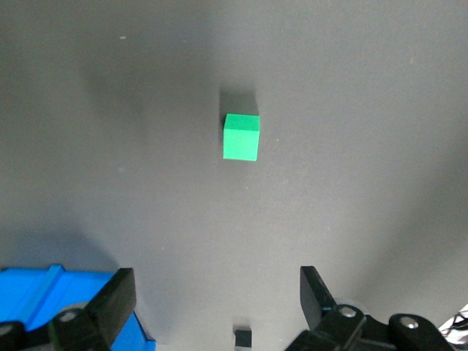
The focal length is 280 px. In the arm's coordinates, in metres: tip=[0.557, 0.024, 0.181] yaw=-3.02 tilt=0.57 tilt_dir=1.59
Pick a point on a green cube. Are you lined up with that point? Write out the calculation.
Green cube: at (241, 127)
Where the gripper would land: (234, 147)
Error right in the image ≈ 0.008 m
Error up in the image ≈ 0.020 m
Image right, in the arm's axes = (cos(yaw), sin(yaw)) = (cos(-3.02), sin(-3.02)) = (-0.993, -0.121)
Image up, in the arm's axes = (-sin(yaw), cos(yaw)) = (0.121, -0.993)
Move = error right × image right + error up × image up = 0.008 × (-0.993, -0.121) + 0.020 × (0.121, -0.993) = (-0.006, -0.021) m
New position = tip + move = (0.557, 0.024) + (-0.006, -0.021) = (0.551, 0.003) m
Distance to move = √((-0.006)² + (-0.021)²) = 0.022 m
Lined up (within 0.02 m)? 0.022 ≥ 0.02, so no
